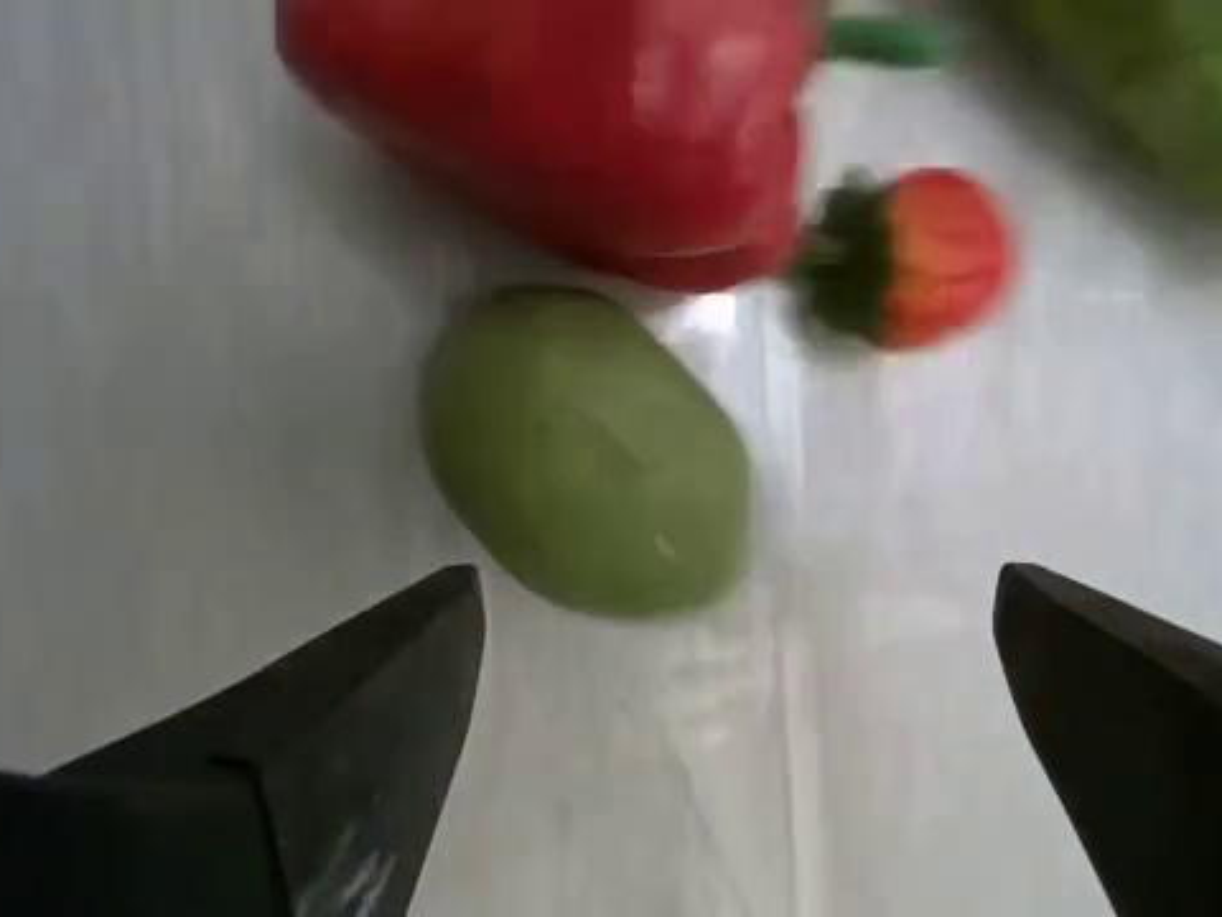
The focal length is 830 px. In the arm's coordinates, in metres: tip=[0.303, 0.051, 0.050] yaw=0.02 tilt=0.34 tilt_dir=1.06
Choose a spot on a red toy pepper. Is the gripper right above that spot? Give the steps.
Red toy pepper: at (594, 113)
Where the gripper would land: (693, 563)
Gap right in the image ≈ -0.019 m
Gap up in the image ≈ 0.062 m
Image right, in the arm's axes = (cos(yaw), sin(yaw)) = (cos(0.02), sin(0.02)) = (1.000, 0.020)
Image up, in the arm's axes = (-sin(yaw), cos(yaw)) = (-0.020, 1.000)
Move = gap right × image right + gap up × image up = -0.019 × (1.000, 0.020) + 0.062 × (-0.020, 1.000) = (-0.020, 0.062) m
Goal = tip + move = (0.303, 0.051) + (-0.020, 0.062) = (0.283, 0.113) m
Distance to move = √((-0.020)² + 0.062²) = 0.065 m
Lined up (within 0.02 m)? 0.065 ≥ 0.02, so no
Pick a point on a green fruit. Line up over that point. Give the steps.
Green fruit: at (589, 462)
Where the gripper would land: (693, 563)
Gap right in the image ≈ -0.017 m
Gap up in the image ≈ 0.017 m
Image right, in the arm's axes = (cos(yaw), sin(yaw)) = (cos(0.02), sin(0.02)) = (1.000, 0.020)
Image up, in the arm's axes = (-sin(yaw), cos(yaw)) = (-0.020, 1.000)
Move = gap right × image right + gap up × image up = -0.017 × (1.000, 0.020) + 0.017 × (-0.020, 1.000) = (-0.017, 0.017) m
Goal = tip + move = (0.303, 0.051) + (-0.017, 0.017) = (0.286, 0.068) m
Distance to move = √((-0.017)² + 0.017²) = 0.024 m
Lined up before the move (within 0.02 m)? 0.024 ≥ 0.02, so no
